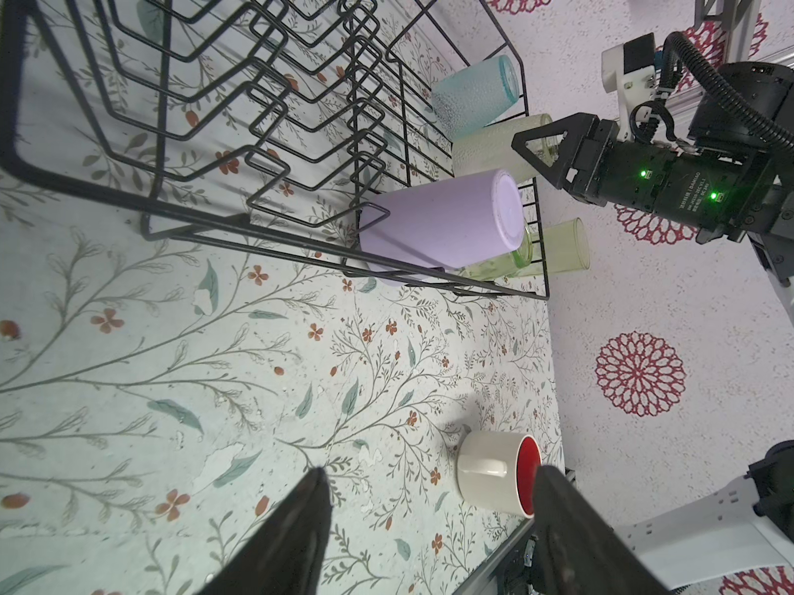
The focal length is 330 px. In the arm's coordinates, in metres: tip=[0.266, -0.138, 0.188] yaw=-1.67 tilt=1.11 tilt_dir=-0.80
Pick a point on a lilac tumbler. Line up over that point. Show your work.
Lilac tumbler: pixel (452, 224)
Going straight down, the gripper lands at: (189, 441)
Offset right in the picture ≈ 0.110 m
Offset up in the picture ≈ 0.144 m
Picture right, in the arm's axes = (cos(yaw), sin(yaw)) = (cos(-1.67), sin(-1.67)) = (-0.099, -0.995)
Picture up, in the arm's axes = (-sin(yaw), cos(yaw)) = (0.995, -0.099)
Move = offset right * picture right + offset up * picture up = 0.110 * (-0.099, -0.995) + 0.144 * (0.995, -0.099) = (0.132, -0.124) m
Goal = tip + move = (0.266, -0.138) + (0.132, -0.124) = (0.398, -0.262) m
Length of the move = sqrt(0.132^2 + (-0.124)^2) = 0.181 m
Lined up to begin with (within 0.02 m)? 0.181 >= 0.02, so no
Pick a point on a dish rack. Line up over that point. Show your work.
Dish rack: pixel (303, 81)
Going straight down, the gripper lands at: (189, 441)
Offset right in the picture ≈ 0.039 m
Offset up in the picture ≈ 0.289 m
Picture right, in the arm's axes = (cos(yaw), sin(yaw)) = (cos(-1.67), sin(-1.67)) = (-0.099, -0.995)
Picture up, in the arm's axes = (-sin(yaw), cos(yaw)) = (0.995, -0.099)
Move = offset right * picture right + offset up * picture up = 0.039 * (-0.099, -0.995) + 0.289 * (0.995, -0.099) = (0.284, -0.067) m
Goal = tip + move = (0.266, -0.138) + (0.284, -0.067) = (0.550, -0.205) m
Length of the move = sqrt(0.284^2 + (-0.067)^2) = 0.292 m
Lined up to begin with (within 0.02 m)? 0.292 >= 0.02, so no
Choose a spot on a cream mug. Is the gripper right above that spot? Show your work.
Cream mug: pixel (499, 457)
Going straight down, the gripper lands at: (189, 441)
Offset right in the picture ≈ 0.287 m
Offset up in the picture ≈ -0.038 m
Picture right, in the arm's axes = (cos(yaw), sin(yaw)) = (cos(-1.67), sin(-1.67)) = (-0.099, -0.995)
Picture up, in the arm's axes = (-sin(yaw), cos(yaw)) = (0.995, -0.099)
Move = offset right * picture right + offset up * picture up = 0.287 * (-0.099, -0.995) + (-0.038) * (0.995, -0.099) = (-0.066, -0.282) m
Goal = tip + move = (0.266, -0.138) + (-0.066, -0.282) = (0.200, -0.420) m
Length of the move = sqrt((-0.066)^2 + (-0.282)^2) = 0.290 m
Lined up (within 0.02 m)? 0.290 >= 0.02, so no
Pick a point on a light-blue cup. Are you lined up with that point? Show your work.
Light-blue cup: pixel (479, 91)
Going straight down, the gripper lands at: (189, 441)
Offset right in the picture ≈ 0.215 m
Offset up in the picture ≈ 0.367 m
Picture right, in the arm's axes = (cos(yaw), sin(yaw)) = (cos(-1.67), sin(-1.67)) = (-0.099, -0.995)
Picture up, in the arm's axes = (-sin(yaw), cos(yaw)) = (0.995, -0.099)
Move = offset right * picture right + offset up * picture up = 0.215 * (-0.099, -0.995) + 0.367 * (0.995, -0.099) = (0.344, -0.250) m
Goal = tip + move = (0.266, -0.138) + (0.344, -0.250) = (0.610, -0.388) m
Length of the move = sqrt(0.344^2 + (-0.250)^2) = 0.425 m
Lined up (within 0.02 m)? 0.425 >= 0.02, so no
